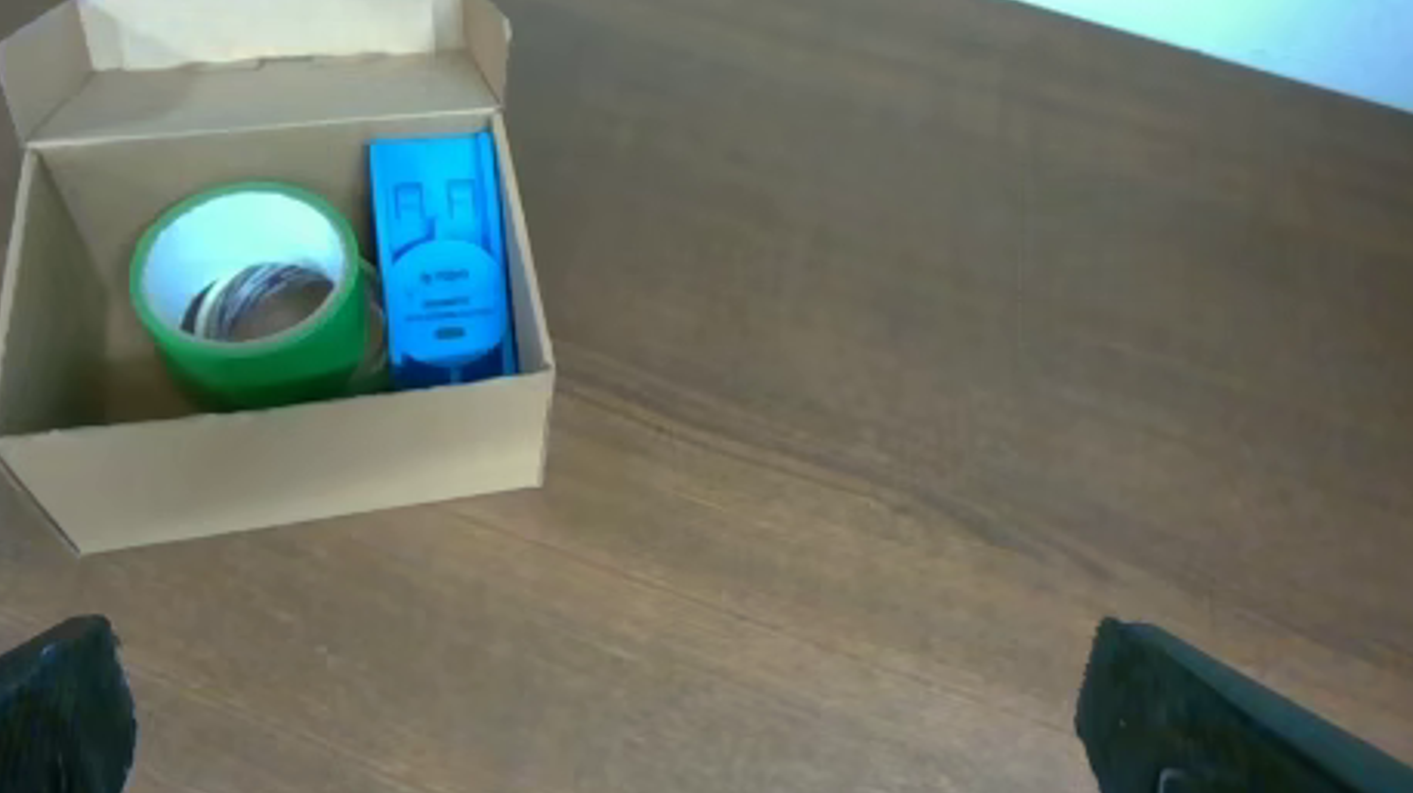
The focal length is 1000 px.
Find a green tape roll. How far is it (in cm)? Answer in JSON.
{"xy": [248, 242], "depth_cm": 45.1}
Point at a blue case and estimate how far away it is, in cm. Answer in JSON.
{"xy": [433, 171], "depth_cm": 43.4}
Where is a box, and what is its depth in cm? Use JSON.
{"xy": [186, 91], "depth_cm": 44.1}
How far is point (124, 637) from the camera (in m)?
0.39
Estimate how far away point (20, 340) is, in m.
0.35
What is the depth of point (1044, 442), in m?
0.49
